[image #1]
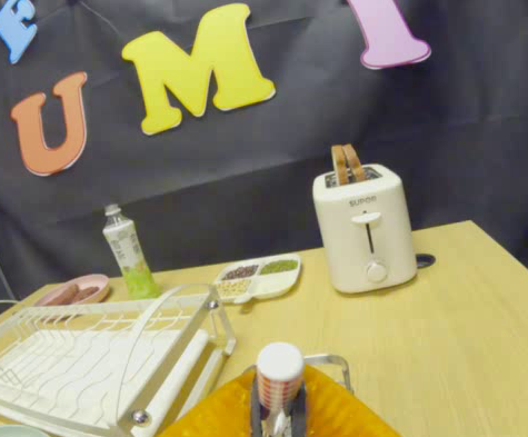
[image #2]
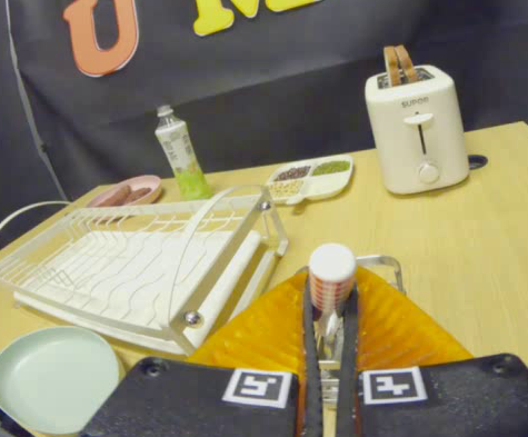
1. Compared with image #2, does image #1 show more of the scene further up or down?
Up.
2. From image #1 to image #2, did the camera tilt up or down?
Down.
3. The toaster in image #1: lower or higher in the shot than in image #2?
Lower.
